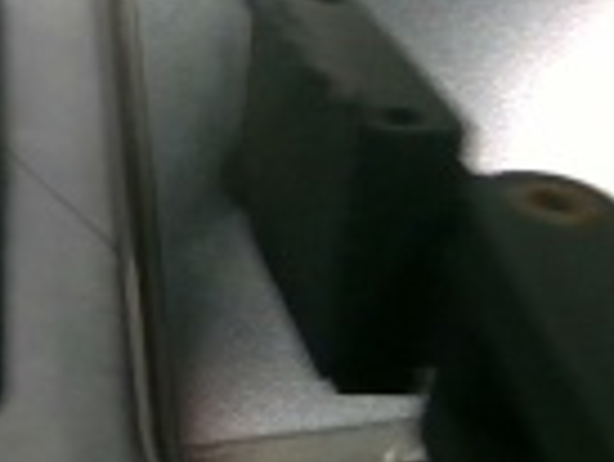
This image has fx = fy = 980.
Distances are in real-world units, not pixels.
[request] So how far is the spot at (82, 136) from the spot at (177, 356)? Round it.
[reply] 3 centimetres
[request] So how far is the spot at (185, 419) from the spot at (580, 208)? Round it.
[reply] 5 centimetres
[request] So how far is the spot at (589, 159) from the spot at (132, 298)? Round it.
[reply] 6 centimetres
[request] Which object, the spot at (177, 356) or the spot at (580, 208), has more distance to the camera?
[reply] the spot at (177, 356)
